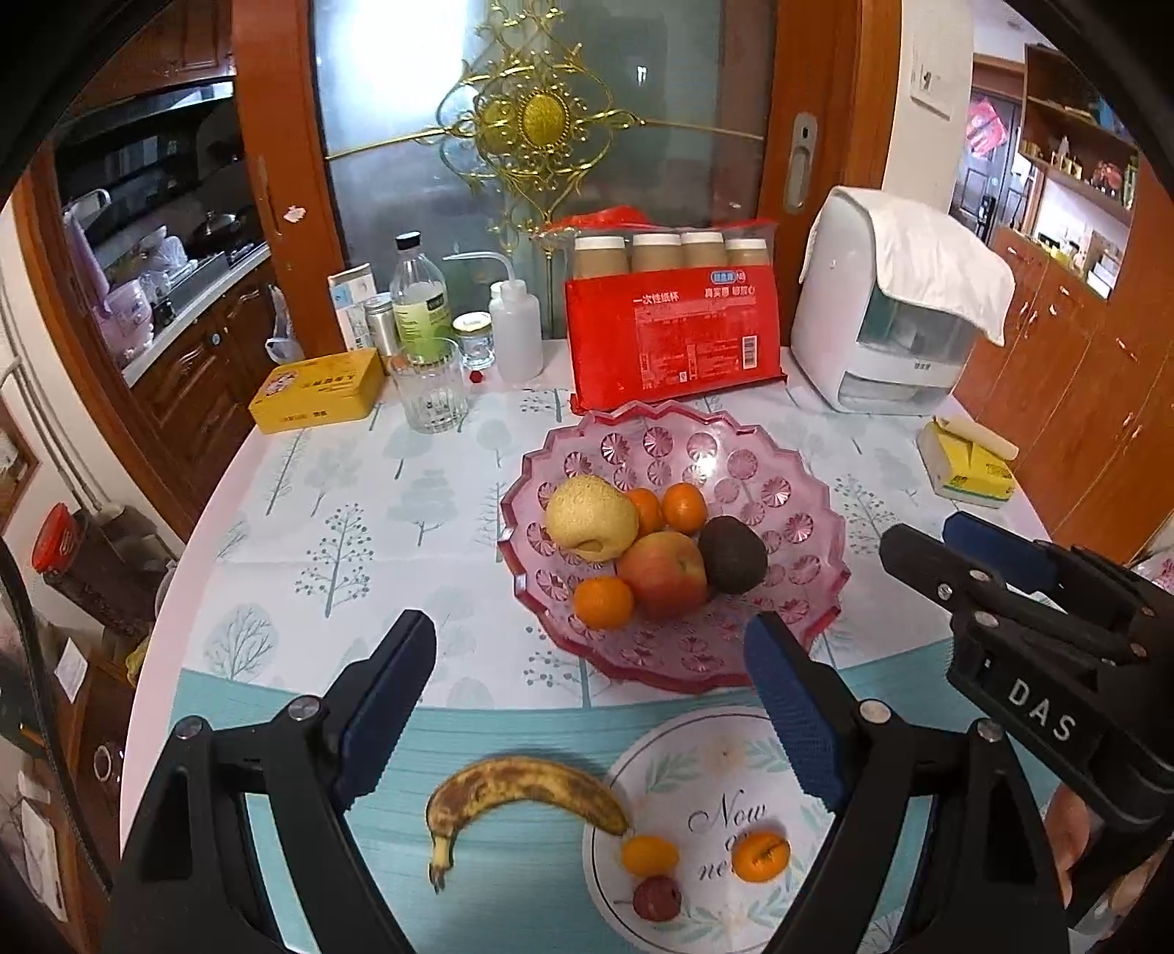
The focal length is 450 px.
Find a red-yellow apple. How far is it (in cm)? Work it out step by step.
Pixel: (662, 568)
Edge pixels: (643, 537), (689, 612)
Apparent span = √((689 - 643)² + (612 - 537)²) = 88 px
Physical span ≈ 6.6 cm
Distance = focal length · physical span / apparent span = 450 · 6.6 / 88 = 33.8 cm
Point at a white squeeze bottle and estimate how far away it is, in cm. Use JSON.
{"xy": [515, 312], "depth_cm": 50.9}
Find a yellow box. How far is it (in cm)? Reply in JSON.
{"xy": [332, 389], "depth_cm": 50.0}
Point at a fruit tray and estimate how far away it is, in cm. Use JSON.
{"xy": [756, 481], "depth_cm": 40.6}
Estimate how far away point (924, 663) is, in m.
0.312
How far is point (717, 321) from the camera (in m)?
0.484
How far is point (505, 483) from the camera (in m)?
0.456
